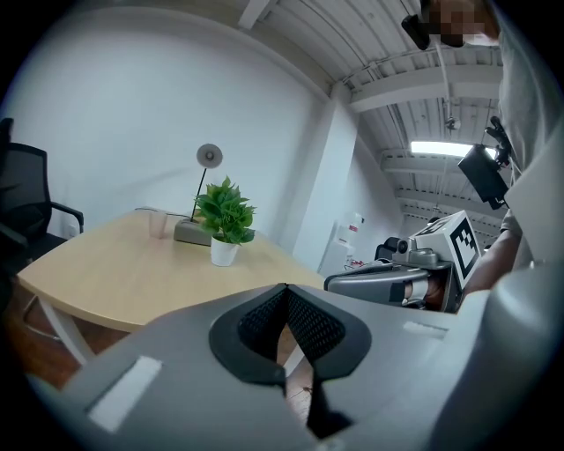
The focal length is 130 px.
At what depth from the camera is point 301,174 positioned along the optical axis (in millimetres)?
1406

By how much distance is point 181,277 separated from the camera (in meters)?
0.29

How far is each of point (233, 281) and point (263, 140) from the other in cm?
119.2

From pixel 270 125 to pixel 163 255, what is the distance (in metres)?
1.31

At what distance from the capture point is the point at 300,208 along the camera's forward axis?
1329 millimetres

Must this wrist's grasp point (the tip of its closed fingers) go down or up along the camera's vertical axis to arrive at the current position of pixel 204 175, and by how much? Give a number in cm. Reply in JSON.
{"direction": "up", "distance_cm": 36.1}

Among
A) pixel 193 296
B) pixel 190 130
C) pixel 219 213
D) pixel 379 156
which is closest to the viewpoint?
pixel 193 296

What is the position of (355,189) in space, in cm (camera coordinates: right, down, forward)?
(124.8, -58.9, 210.4)

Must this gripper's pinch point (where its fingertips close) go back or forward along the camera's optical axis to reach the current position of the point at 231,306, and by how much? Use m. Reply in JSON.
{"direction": "back", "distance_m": 0.044}

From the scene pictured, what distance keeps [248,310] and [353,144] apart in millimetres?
2006

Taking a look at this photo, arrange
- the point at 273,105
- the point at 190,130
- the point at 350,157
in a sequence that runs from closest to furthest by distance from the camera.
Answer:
the point at 190,130, the point at 273,105, the point at 350,157

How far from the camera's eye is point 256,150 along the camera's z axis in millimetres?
1093

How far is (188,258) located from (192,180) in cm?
75.1

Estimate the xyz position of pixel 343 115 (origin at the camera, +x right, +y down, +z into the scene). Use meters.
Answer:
(0.725, -1.313, 1.271)

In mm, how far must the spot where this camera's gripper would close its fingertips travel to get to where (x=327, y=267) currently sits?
1784

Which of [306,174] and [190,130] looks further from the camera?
[306,174]

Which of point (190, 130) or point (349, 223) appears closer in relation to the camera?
point (190, 130)

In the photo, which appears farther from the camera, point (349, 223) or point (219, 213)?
point (349, 223)

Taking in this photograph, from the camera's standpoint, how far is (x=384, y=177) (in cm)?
276.3

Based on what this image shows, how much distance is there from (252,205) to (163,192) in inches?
29.03

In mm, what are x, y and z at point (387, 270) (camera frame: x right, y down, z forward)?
(138, 63, 145)

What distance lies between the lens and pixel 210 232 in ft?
1.33

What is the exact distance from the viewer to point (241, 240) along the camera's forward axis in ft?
1.47

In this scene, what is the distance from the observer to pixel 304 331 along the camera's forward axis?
7.4 centimetres

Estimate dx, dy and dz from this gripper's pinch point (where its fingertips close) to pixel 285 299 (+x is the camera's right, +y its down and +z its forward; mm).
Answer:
(-6, 6, -14)

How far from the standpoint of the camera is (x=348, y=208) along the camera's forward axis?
2089 mm

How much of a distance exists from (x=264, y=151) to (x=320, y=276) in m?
1.13
